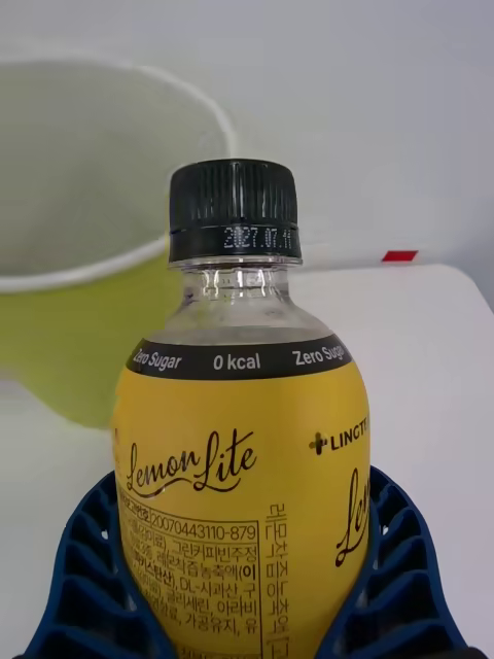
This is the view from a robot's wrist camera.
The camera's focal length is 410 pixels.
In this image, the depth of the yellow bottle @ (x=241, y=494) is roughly 11.1 centimeters.
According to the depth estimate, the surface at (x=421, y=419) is 39.4 centimeters from the camera.
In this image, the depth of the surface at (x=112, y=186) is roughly 33.7 centimeters.
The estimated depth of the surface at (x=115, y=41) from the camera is 25.7 centimeters.
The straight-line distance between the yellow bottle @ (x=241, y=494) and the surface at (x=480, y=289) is 55.8 centimeters.
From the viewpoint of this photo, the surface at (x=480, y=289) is 55.3 centimeters away.
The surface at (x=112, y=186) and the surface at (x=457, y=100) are 29.6 centimeters apart.
